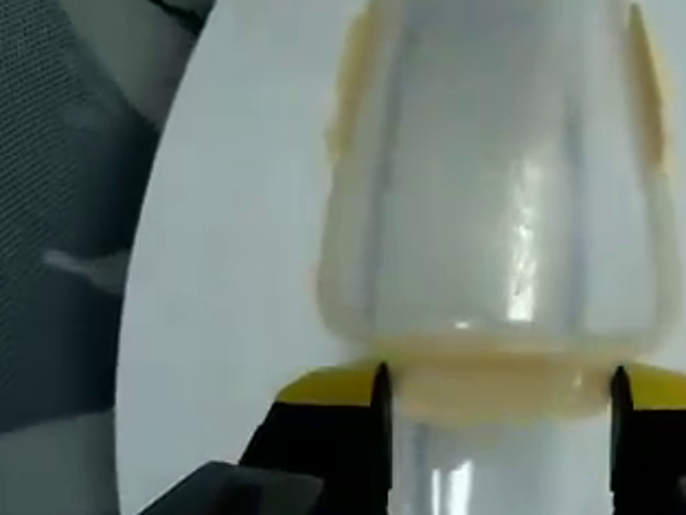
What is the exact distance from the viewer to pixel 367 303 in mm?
196

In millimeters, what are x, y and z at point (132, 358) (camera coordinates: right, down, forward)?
(-132, 65, 261)

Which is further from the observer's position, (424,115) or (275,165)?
(275,165)

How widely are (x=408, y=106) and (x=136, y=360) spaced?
0.215m

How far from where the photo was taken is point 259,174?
0.262m

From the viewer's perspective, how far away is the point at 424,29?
0.657ft

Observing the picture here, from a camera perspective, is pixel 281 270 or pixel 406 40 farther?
pixel 281 270

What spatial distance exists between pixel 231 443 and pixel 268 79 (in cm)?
21.2

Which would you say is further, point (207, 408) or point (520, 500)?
point (207, 408)

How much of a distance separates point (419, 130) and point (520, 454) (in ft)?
0.542

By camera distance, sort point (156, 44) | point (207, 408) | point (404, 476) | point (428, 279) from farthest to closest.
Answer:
point (156, 44), point (207, 408), point (404, 476), point (428, 279)

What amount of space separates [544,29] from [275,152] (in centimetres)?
16.1

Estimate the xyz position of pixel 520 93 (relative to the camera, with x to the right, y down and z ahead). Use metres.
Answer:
(0.078, -0.073, 0.186)

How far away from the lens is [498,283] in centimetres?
17.9

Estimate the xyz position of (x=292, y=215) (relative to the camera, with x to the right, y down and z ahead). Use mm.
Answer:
(-28, -22, 253)

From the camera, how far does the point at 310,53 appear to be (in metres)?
0.271

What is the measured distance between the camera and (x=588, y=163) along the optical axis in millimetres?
179

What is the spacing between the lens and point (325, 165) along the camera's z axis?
255 millimetres

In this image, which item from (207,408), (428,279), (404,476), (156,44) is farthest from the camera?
(156,44)

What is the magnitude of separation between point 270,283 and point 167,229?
0.250 ft

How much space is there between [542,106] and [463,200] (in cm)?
5.7

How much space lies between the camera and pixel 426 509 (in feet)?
0.700

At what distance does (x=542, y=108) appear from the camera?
18.4cm
